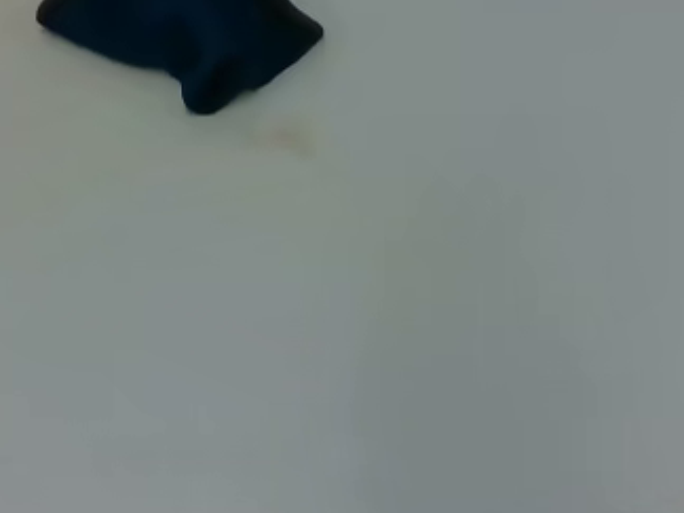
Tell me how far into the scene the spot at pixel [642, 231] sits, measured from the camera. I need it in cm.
55.8 cm
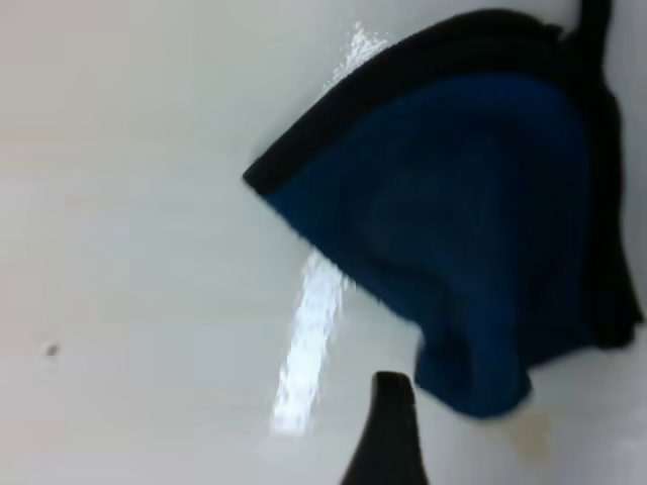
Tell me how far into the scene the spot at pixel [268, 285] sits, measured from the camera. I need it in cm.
22.6 cm
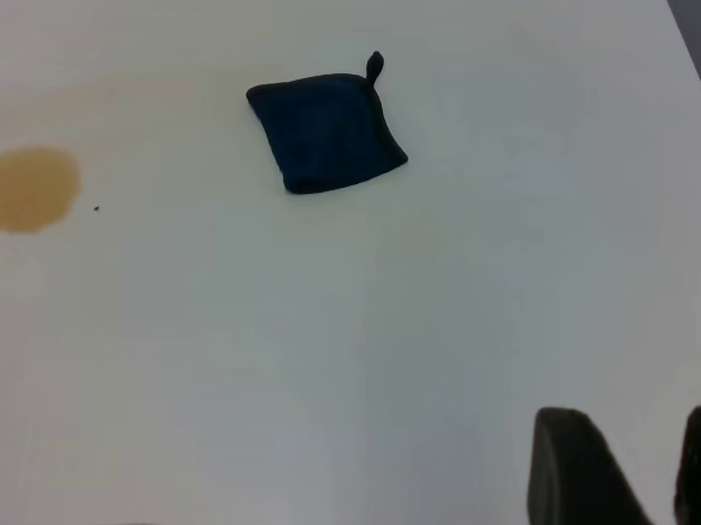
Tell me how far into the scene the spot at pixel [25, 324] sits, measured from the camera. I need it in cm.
52.6 cm
